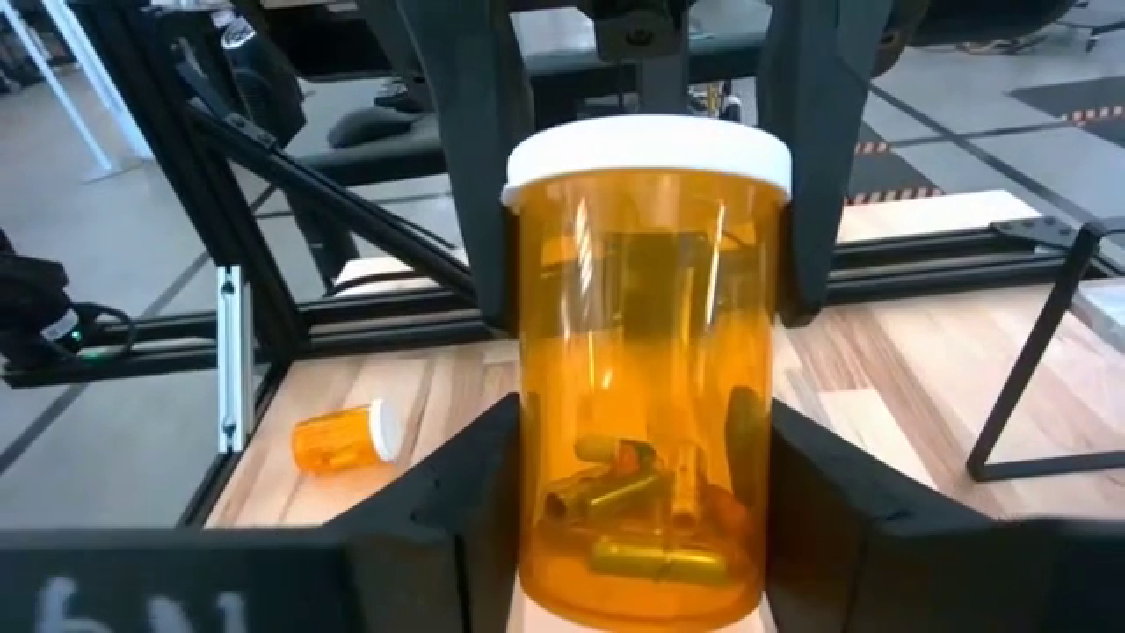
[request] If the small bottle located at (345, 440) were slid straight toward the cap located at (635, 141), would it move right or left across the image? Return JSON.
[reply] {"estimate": "right"}
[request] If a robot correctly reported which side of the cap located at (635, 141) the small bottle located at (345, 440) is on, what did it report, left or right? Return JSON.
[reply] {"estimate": "left"}
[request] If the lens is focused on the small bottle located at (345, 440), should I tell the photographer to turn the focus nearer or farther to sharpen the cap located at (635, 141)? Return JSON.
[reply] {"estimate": "nearer"}
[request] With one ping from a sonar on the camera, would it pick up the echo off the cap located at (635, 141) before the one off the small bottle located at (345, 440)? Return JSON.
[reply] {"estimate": "yes"}
